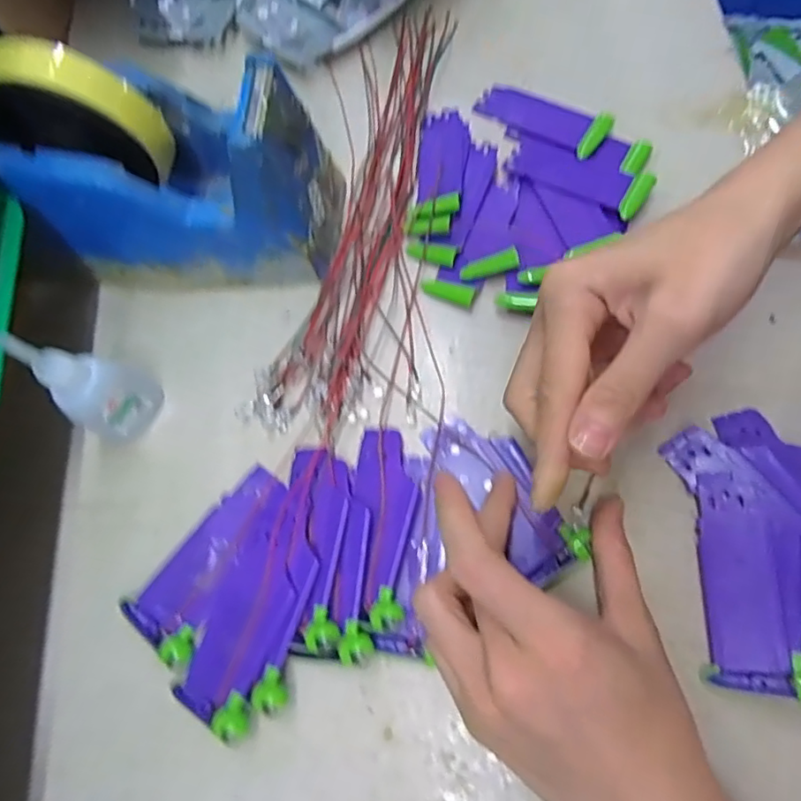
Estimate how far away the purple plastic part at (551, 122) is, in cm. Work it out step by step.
Opposite edges: (475, 103), (606, 140)
Real size ≈ 8.0 cm
Apparent size = √((606 - 475)² + (140 - 103)²) = 136 px
Focal length ≈ 570 px
Distance = focal length · real size / apparent size = 570 · 8.0 / 136 = 33.5 cm
